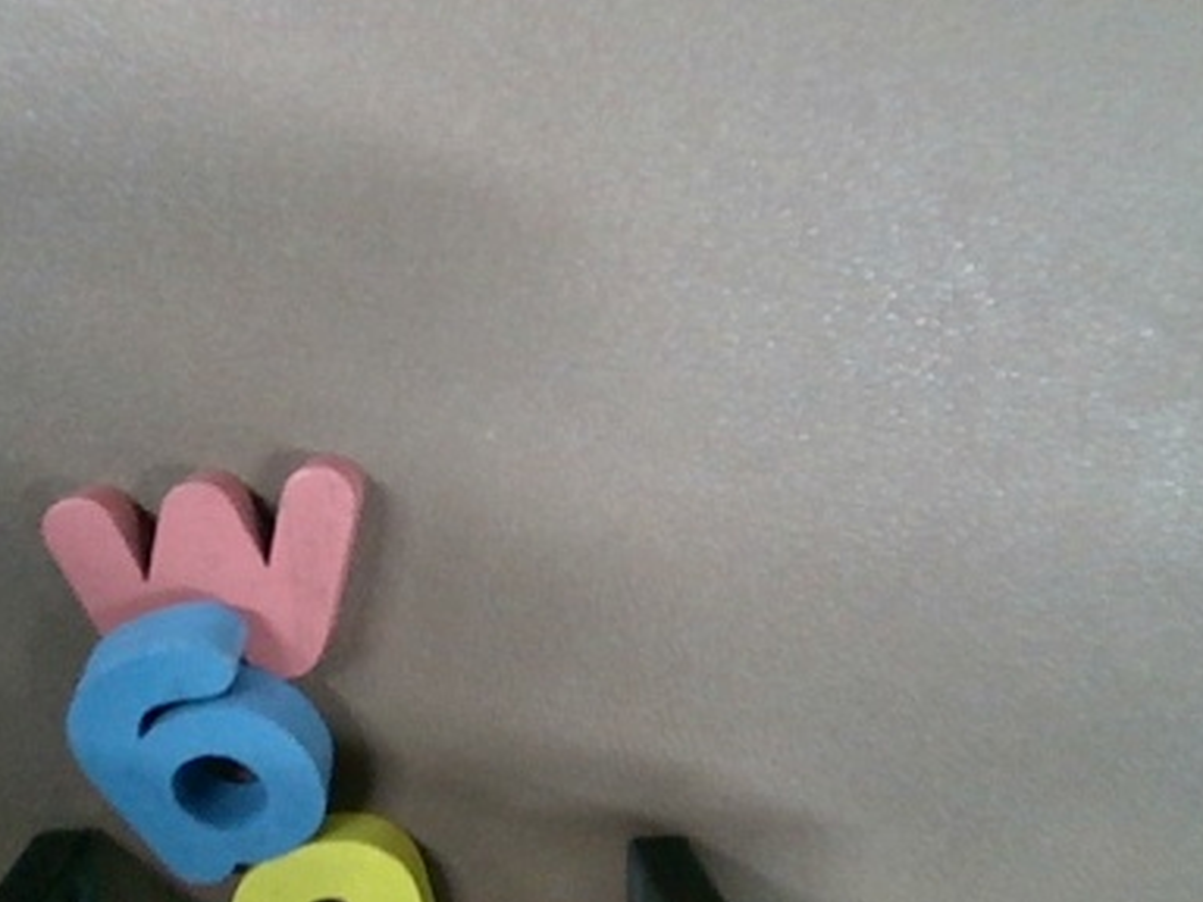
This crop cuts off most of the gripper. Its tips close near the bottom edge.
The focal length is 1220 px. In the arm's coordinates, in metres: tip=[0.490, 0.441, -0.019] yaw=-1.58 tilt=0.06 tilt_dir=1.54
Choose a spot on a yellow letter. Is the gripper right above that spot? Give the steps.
Yellow letter: pixel (336, 859)
Going straight down, the gripper lands at: (365, 869)
Error right in the image ≈ -0.001 m
Error up in the image ≈ 0.012 m
Image right, in the arm's axes = (cos(yaw), sin(yaw)) = (cos(-1.58), sin(-1.58)) = (-0.009, -1.000)
Image up, in the arm's axes = (-sin(yaw), cos(yaw)) = (1.000, -0.009)
Move = error right × image right + error up × image up = -0.001 × (-0.009, -1.000) + 0.012 × (1.000, -0.009) = (0.012, 0.001) m
Goal = tip + move = (0.490, 0.441) + (0.012, 0.001) = (0.502, 0.442) m
Distance to move = √(0.012² + 0.001²) = 0.012 m
Lined up (within 0.02 m)? 0.012 < 0.02, so yes
